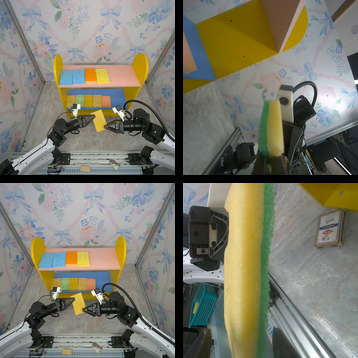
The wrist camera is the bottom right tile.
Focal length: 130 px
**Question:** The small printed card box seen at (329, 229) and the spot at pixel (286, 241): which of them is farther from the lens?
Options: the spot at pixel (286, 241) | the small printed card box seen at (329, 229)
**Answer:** the spot at pixel (286, 241)

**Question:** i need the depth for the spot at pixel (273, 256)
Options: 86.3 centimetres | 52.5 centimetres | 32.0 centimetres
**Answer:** 52.5 centimetres

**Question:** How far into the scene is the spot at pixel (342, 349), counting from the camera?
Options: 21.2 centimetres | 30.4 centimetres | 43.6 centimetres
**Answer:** 30.4 centimetres

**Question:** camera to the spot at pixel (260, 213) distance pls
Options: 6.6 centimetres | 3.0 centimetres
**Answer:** 6.6 centimetres

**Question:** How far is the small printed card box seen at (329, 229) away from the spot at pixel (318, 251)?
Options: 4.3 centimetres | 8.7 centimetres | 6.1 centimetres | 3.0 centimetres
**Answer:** 6.1 centimetres

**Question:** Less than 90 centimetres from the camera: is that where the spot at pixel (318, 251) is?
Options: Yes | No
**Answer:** Yes

